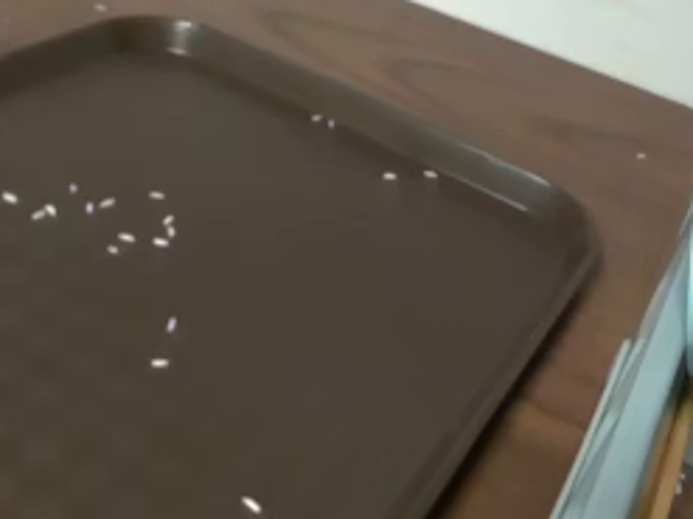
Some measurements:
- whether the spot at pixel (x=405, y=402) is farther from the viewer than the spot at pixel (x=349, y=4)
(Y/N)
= N.
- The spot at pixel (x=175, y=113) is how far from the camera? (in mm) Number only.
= 471
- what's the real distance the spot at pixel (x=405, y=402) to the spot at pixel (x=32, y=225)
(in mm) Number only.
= 169
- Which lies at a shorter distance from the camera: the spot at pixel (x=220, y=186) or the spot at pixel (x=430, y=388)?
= spot at pixel (x=430, y=388)
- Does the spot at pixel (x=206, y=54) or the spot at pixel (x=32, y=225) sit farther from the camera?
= spot at pixel (x=206, y=54)
